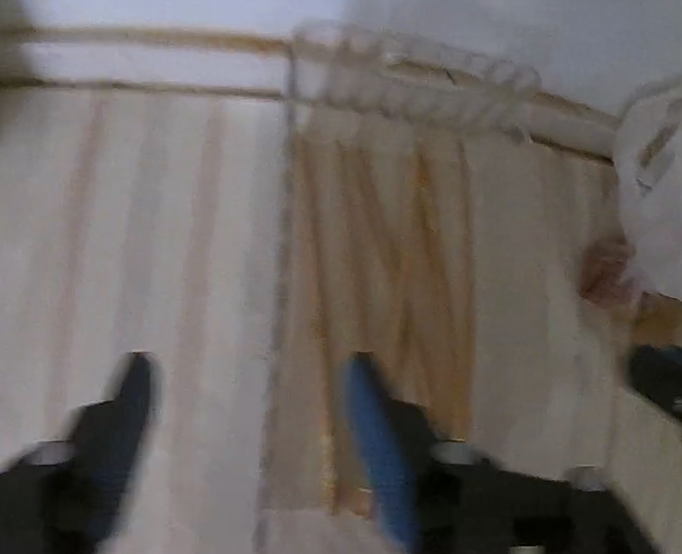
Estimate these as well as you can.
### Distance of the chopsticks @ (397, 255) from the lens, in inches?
11.4

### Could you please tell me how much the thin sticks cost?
Sorry, the photo can't tell me.

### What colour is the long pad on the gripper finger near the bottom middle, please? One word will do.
Blue

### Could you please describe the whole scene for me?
Several thin, light brown sticks lie on a pale striped surface, near a clear plastic item with a wavy shape. A whitish plastic bag is partly visible on the right. Dark gripper parts, one with a blue section, show along the lower part of the slightly blurry picture.

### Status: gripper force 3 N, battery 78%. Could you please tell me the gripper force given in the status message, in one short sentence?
The gripper force is 3 N.

